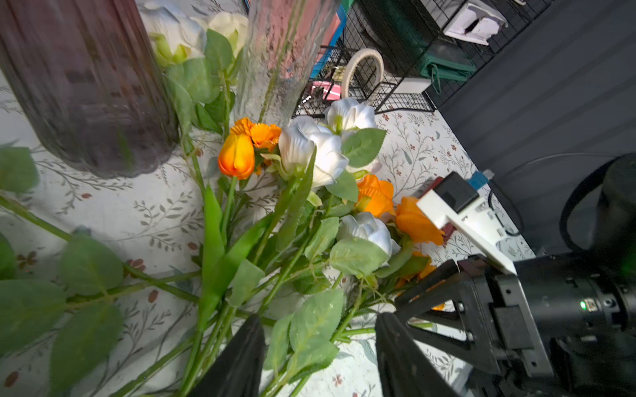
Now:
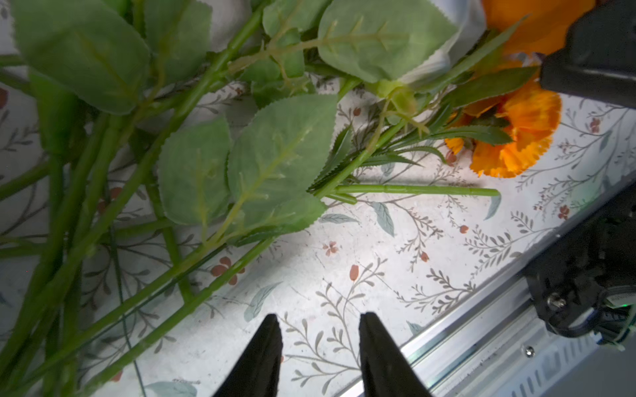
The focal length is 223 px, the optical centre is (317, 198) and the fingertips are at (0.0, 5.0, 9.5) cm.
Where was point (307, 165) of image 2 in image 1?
[330, 325]
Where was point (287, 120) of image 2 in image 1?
[320, 302]
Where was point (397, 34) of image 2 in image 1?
[365, 256]
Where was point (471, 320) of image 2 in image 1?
out of view
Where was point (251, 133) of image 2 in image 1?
[302, 310]
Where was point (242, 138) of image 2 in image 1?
[298, 313]
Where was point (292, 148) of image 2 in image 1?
[323, 317]
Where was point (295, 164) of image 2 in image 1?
[324, 326]
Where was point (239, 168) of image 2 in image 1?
[296, 331]
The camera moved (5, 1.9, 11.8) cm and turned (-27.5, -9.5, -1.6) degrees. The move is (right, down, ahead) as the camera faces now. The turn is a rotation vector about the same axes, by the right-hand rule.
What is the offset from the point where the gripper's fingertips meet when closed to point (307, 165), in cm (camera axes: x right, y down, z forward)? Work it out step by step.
Match in image 1: (330, 325)
Lens distortion: small
Without the rotation = (330, 325) rotated by (27.5, 9.5, 1.6) degrees = (362, 208)
Disparity in x = 362 − 307 = 55 px
Pixels from centre = 362 − 317 = 45 px
Depth = (focal length × move right − pixels from centre × move ahead) / disparity = (223 × 5 − 45 × 11.8) / 55 = (1115 − 531) / 55 = 584 / 55 = 10.6 cm
Right of the camera = (x − centre x) × depth / focal length = (307 − 317) × 10.6 / 223 = -0.5 cm
Down from the camera = (y − centre y) × depth / focal length = (165 − 198) × 10.6 / 223 = -1.6 cm
From the fingertips = (right, down, depth) − fingertips = (-0.5, -1.6, 10.6) − (0.0, 5.0, 9.5) = (-0.5, -6.6, 1.1) cm
Between the fingers? no
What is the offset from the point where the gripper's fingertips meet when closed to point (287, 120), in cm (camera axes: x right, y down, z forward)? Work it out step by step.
Match in image 1: (320, 302)
Lens distortion: small, but non-square pixels can throw off triangulation
Depth by eye ≈ 9.4 cm
Right of the camera ≈ -1.3 cm
Down from the camera ≈ -3.1 cm
From the fingertips = (right, down, depth) − fingertips = (-1.3, -3.1, 9.4) − (0.0, 5.0, 9.5) = (-1.3, -8.1, -0.1) cm
Between the fingers? no
